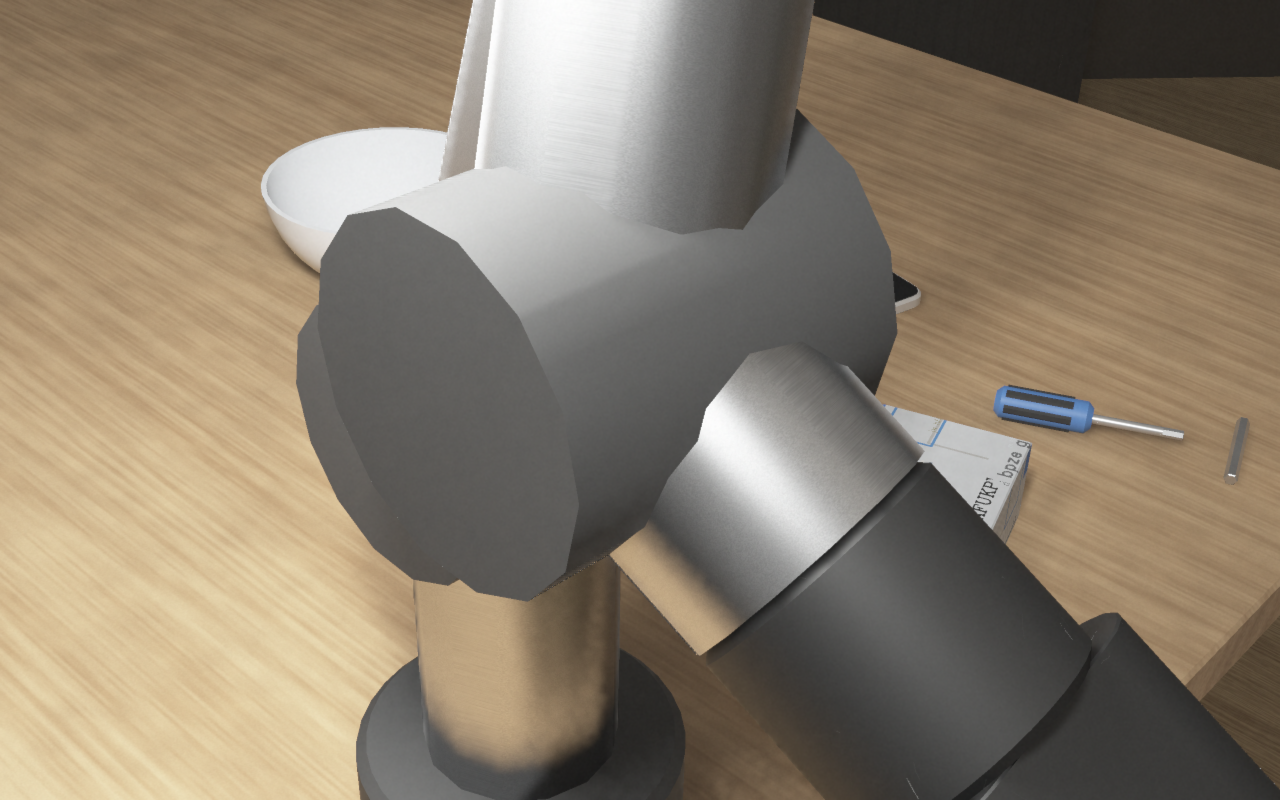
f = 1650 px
**Is point (x=677, y=35) nearer the camera than the screwdriver at (x=1063, y=413), or is it the reverse? Answer in a sentence.**
Comparing point (x=677, y=35) and the screwdriver at (x=1063, y=413), the smaller distance from the camera belongs to point (x=677, y=35).

**quick check: point (x=1063, y=401) or point (x=1182, y=768) closer to cam? Answer in a sentence.**
Depth-wise, of point (x=1063, y=401) and point (x=1182, y=768), the nearer is point (x=1182, y=768).

**From the camera's point of view, which is nearer: point (x=812, y=76) or point (x=634, y=96)? Answer in a sentence.**
Looking at point (x=812, y=76) and point (x=634, y=96), the camera sits closer to point (x=634, y=96).

**distance from camera to point (x=521, y=551)? A rough figure will do. Answer in a sentence.**
From the lens, point (x=521, y=551) is about 14 inches away.

**Give the depth of point (x=190, y=378) relative to the camera. A rough figure will do. Answer in a sentence.**
The camera sees point (x=190, y=378) at a depth of 34 inches.

**Can you estimate how far point (x=1182, y=768) is from the screwdriver at (x=1063, y=413)? A rough figure will do. Answer in a sentence.**
Between the screwdriver at (x=1063, y=413) and point (x=1182, y=768), the distance is 19 inches.

**Find the real distance, not the image one, between point (x=521, y=551) and point (x=634, y=96). A rough figure will do. Answer in a sentence.**
Point (x=634, y=96) lies at a distance from point (x=521, y=551) of about 4 inches.

